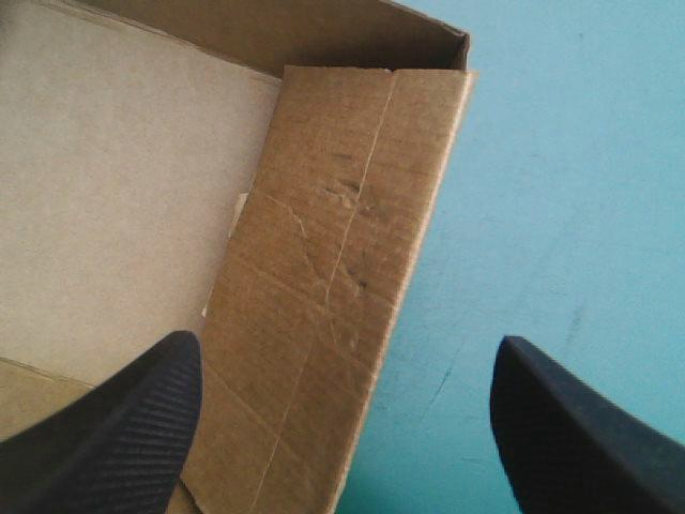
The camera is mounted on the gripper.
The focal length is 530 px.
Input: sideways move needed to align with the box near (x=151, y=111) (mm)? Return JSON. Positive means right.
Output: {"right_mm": -97}
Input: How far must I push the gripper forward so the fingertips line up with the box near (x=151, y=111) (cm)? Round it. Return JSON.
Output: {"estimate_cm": 17}
